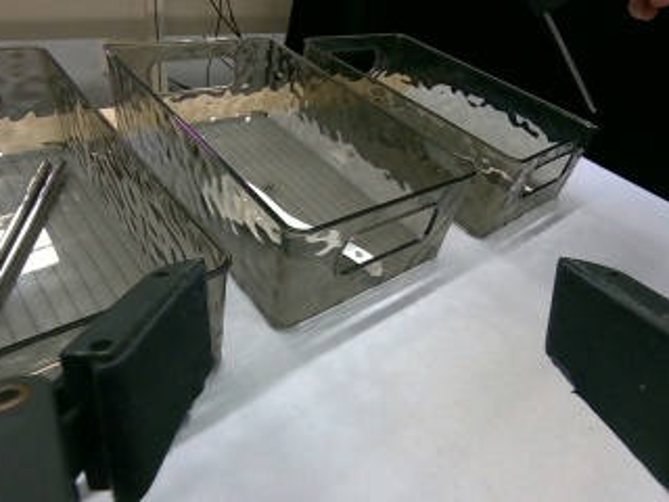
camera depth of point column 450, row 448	0.230 metres
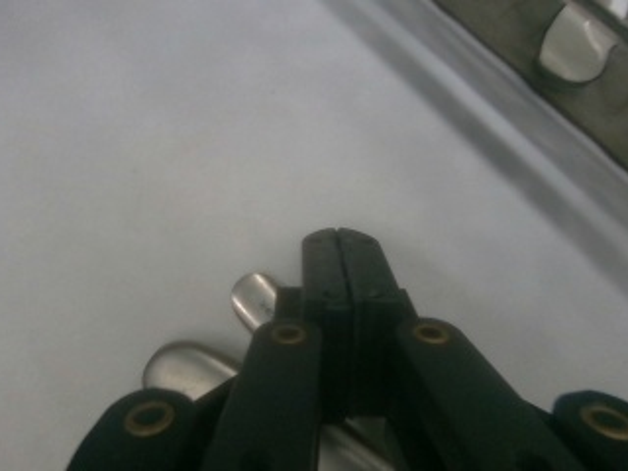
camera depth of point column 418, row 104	0.126 metres
